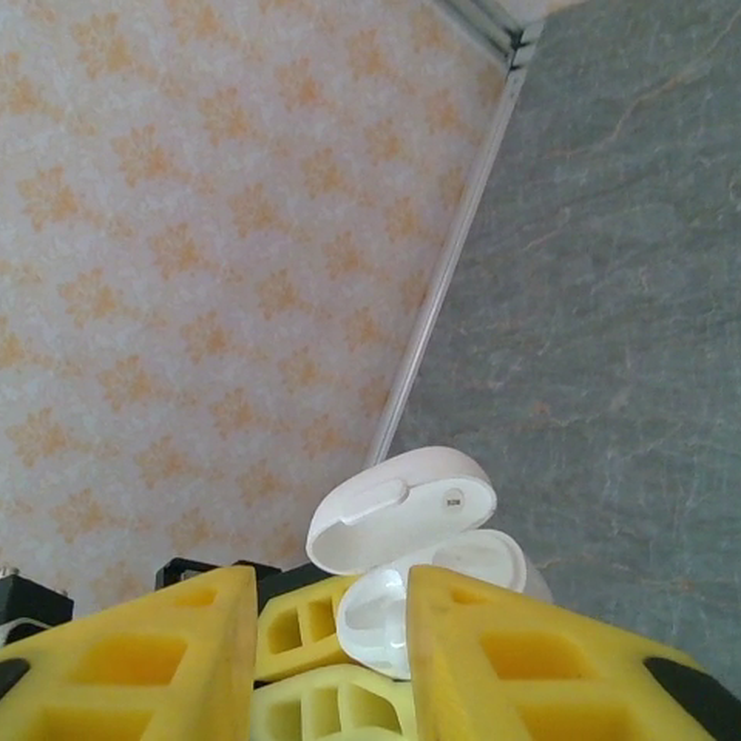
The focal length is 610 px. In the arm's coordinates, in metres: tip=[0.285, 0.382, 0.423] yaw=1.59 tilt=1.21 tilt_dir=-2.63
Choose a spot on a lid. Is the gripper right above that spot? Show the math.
Lid: pixel (428, 494)
Spot straight below the gripper: right of the picture
Error right in the picture ≈ -0.011 m
Error up in the picture ≈ 0.025 m
Picture right, in the arm's axes = (cos(yaw), sin(yaw)) = (cos(1.59), sin(1.59)) = (-0.019, 1.000)
Picture up, in the arm's axes = (-sin(yaw), cos(yaw)) = (-1.000, -0.019)
Move = error right × picture right + error up × picture up = -0.011 × (-0.019, 1.000) + 0.025 × (-1.000, -0.019) = (-0.025, -0.011) m
Goal = tip + move = (0.285, 0.382) + (-0.025, -0.011) = (0.260, 0.371) m
Length of the move = √((-0.025)² + (-0.011)²) = 0.027 m
Lined up (within 0.02 m)? 0.027 ≥ 0.02, so no
